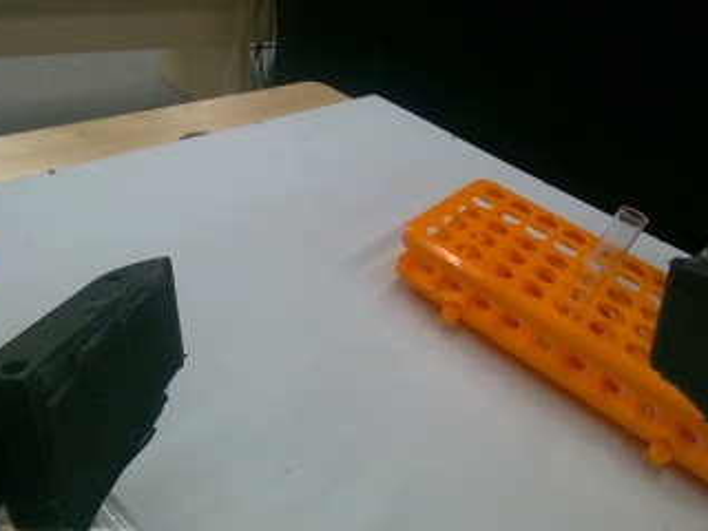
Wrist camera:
Is the point at [184, 213] further away from the camera than the point at [107, 293]?
A: No B: Yes
Answer: B
Nearer to camera: the point at [295, 390], or the point at [299, 69]?
A: the point at [299, 69] B: the point at [295, 390]
Answer: B
Compute the depth of the point at [428, 434] in camera coordinates.
A: 40.9 centimeters B: 25.1 centimeters C: 108.9 centimeters D: 66.8 centimeters
Answer: B
Camera-to-point at [357, 240] range?
A: 37.1 centimeters B: 16.9 centimeters
Answer: A
What is the distance between the camera and the point at [330, 228]?
A: 37.4 centimeters B: 23.5 centimeters
Answer: A
How far is the point at [184, 213] away from the point at [330, 228]?
A: 10.8 centimeters B: 22.2 centimeters C: 5.3 centimeters D: 2.6 centimeters
Answer: A
